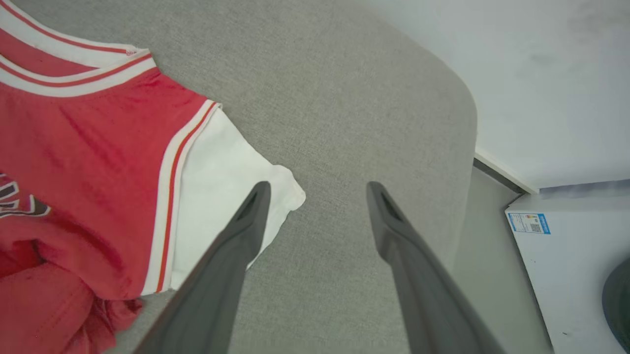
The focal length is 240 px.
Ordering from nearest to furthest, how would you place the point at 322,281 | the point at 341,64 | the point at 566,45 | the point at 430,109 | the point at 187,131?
the point at 187,131, the point at 322,281, the point at 341,64, the point at 430,109, the point at 566,45

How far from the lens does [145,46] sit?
0.214 metres

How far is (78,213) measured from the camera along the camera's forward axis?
17.1 cm

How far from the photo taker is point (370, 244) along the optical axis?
0.265 meters

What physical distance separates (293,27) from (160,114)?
0.573 ft

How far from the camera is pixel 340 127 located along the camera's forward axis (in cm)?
27.2

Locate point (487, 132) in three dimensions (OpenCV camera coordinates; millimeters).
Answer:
(479, -118, 653)

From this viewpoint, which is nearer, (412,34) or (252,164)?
(252,164)

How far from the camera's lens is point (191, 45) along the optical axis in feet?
0.748

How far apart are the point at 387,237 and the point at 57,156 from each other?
0.795ft

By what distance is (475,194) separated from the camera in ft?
2.724

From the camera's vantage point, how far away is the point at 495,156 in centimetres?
73.2

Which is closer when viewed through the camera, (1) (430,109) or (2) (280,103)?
(2) (280,103)

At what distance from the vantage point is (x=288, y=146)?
24.7 cm

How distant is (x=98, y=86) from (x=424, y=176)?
0.350m

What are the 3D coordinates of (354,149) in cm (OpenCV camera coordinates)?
(4.6, -2.9, 27.5)

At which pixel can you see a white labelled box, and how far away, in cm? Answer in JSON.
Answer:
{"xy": [566, 236], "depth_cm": 69.1}

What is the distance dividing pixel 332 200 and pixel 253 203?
16.9 cm
